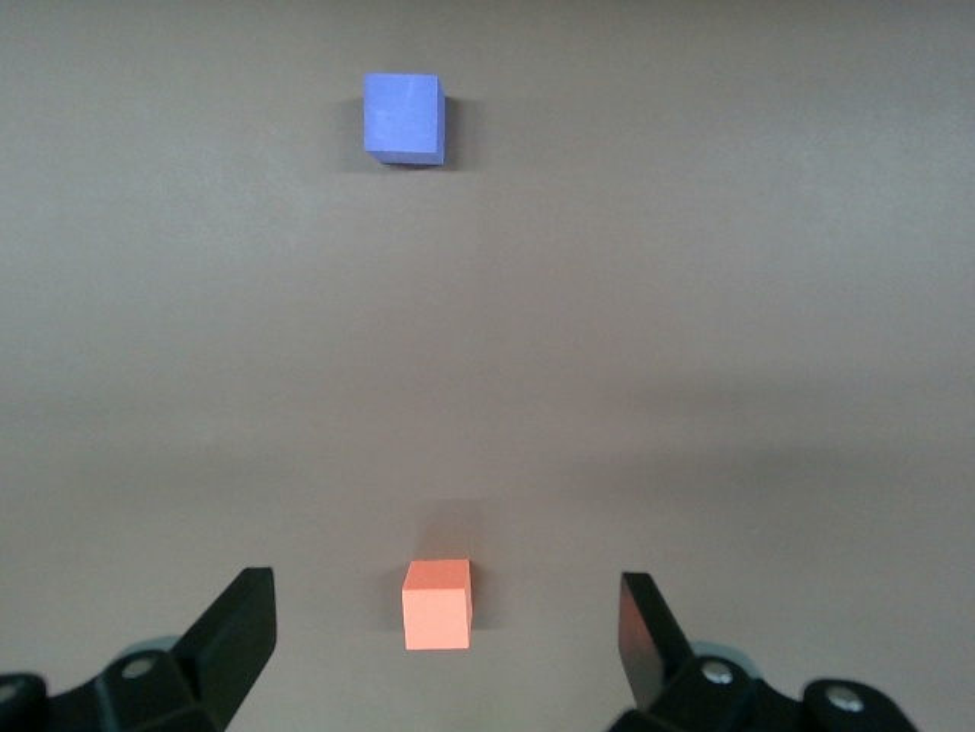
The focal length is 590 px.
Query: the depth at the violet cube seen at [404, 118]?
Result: Roughly 47.7 cm from the viewpoint.
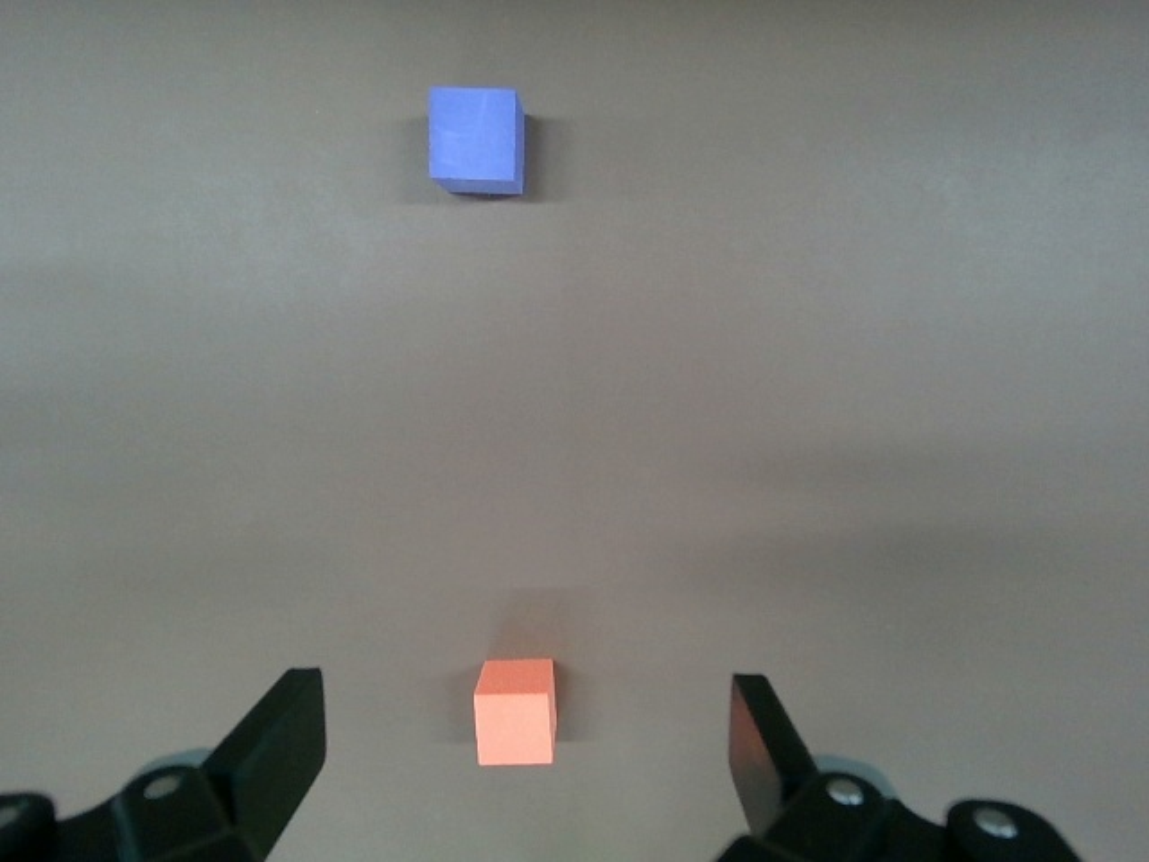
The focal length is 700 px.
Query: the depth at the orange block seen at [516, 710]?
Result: Roughly 55.2 cm from the viewpoint.
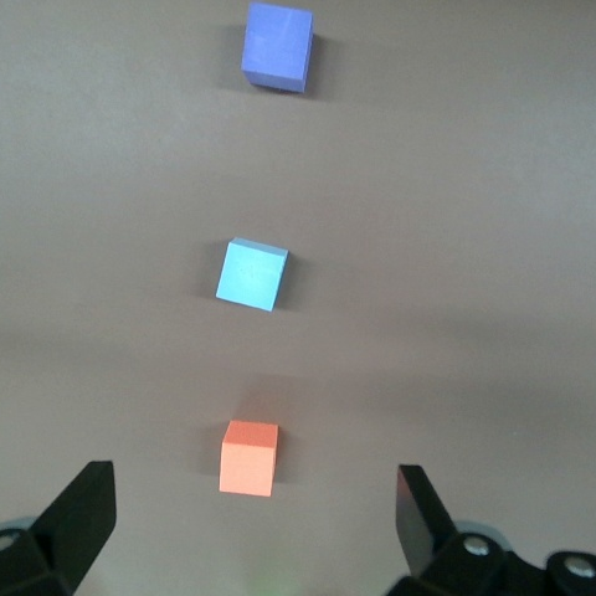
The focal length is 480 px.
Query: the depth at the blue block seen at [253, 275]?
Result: Roughly 49.9 cm from the viewpoint.
